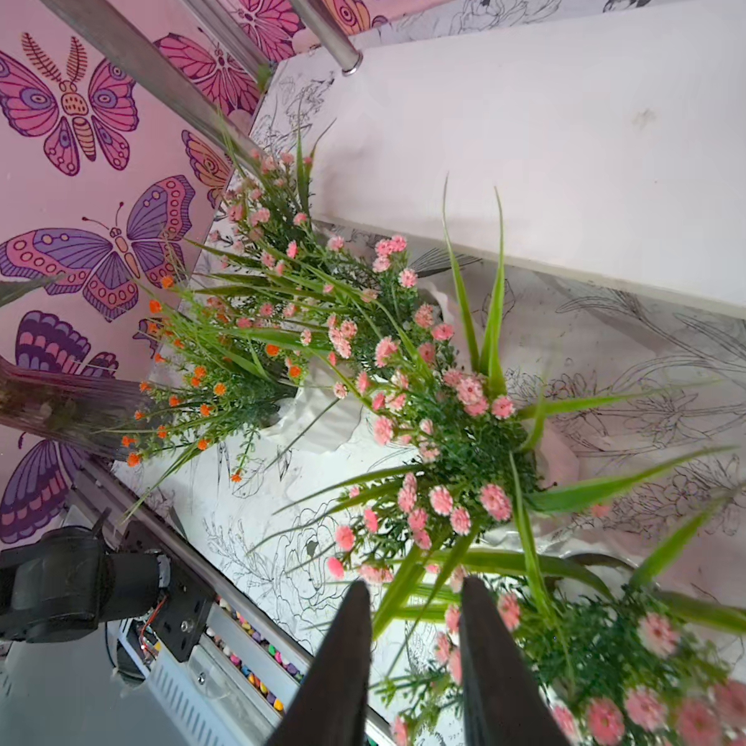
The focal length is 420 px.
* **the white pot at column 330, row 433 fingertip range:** 30.5 centimetres.
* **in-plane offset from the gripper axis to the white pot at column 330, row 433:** 7.9 centimetres left and 13.9 centimetres down.
